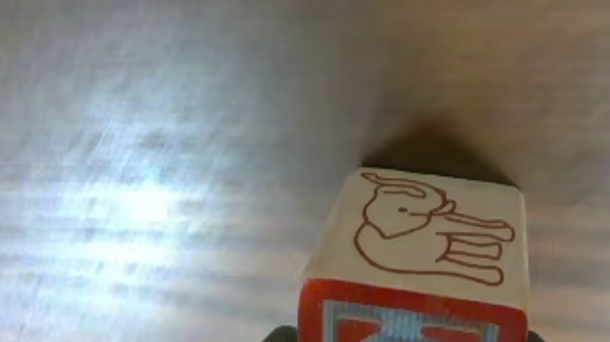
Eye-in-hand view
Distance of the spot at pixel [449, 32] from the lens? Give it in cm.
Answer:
9 cm
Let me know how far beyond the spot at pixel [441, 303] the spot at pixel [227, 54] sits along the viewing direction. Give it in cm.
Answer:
3 cm
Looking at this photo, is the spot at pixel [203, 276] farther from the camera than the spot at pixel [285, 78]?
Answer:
yes
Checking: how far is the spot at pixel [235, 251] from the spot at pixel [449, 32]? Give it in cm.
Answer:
7 cm
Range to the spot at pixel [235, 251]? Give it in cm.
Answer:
13 cm
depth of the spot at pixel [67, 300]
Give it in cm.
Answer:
16 cm
